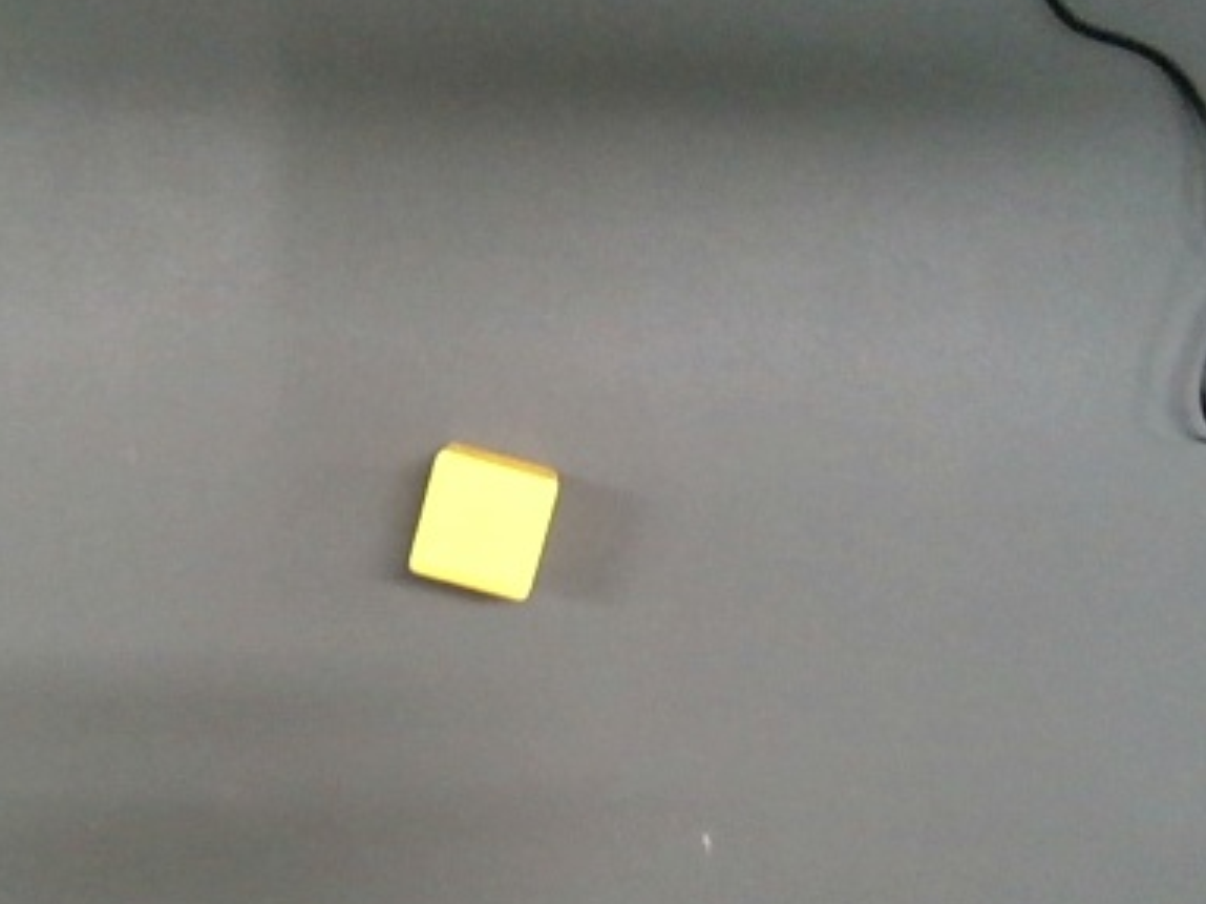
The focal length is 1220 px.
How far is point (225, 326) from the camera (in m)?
0.525
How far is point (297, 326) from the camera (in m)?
0.523
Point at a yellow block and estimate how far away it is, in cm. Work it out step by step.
Pixel: (483, 527)
Edges: (467, 586), (501, 458)
Size in pixels = √((501 − 467)² + (586 − 458)²) = 132 px
Actual size ≈ 5.5 cm
Distance from the camera = focal length × actual size ÷ size in pixels = 1220 × 5.5 ÷ 132 = 50.8 cm
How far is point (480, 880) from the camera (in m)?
0.560
